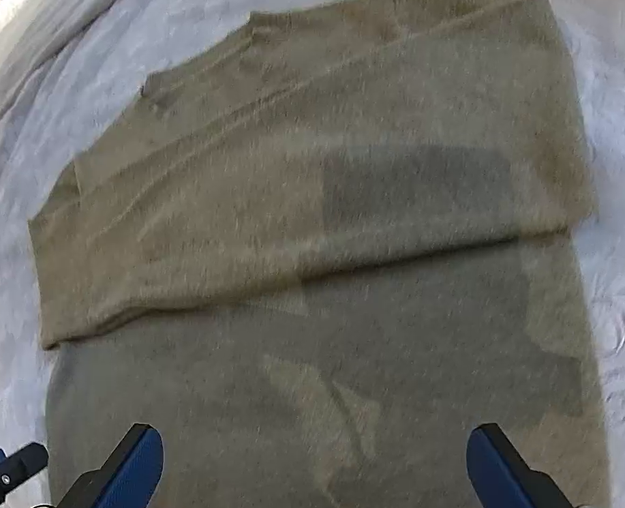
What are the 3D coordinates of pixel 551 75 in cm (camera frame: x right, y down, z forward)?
(13.7, -11.0, 20.2)

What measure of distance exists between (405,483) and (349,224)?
0.136 m

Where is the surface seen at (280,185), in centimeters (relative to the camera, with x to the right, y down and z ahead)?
(-2.0, -4.2, 25.6)

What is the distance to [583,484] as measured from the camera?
0.142m

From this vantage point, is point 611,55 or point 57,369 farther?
point 57,369

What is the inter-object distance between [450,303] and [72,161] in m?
0.391

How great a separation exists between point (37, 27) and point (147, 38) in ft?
1.418

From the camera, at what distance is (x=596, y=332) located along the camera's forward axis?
6.50 inches

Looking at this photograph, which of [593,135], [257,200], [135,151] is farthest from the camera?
[135,151]

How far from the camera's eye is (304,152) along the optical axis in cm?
25.5

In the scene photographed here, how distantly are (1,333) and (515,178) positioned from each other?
1.785 feet

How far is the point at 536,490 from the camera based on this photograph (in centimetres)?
7.2

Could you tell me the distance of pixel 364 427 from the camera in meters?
0.188

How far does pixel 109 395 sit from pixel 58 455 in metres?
0.096

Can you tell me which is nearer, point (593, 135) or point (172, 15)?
point (593, 135)

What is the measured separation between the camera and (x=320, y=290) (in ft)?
0.729

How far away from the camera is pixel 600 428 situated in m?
0.150

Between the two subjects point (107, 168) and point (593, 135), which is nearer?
point (593, 135)

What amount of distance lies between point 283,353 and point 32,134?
1.727 ft

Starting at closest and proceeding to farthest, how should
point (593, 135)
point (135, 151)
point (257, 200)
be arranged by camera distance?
1. point (593, 135)
2. point (257, 200)
3. point (135, 151)

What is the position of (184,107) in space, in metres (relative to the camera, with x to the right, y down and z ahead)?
(-0.109, -0.129, 0.336)

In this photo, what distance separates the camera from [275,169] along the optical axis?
26.1 cm

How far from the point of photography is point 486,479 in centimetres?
9.0
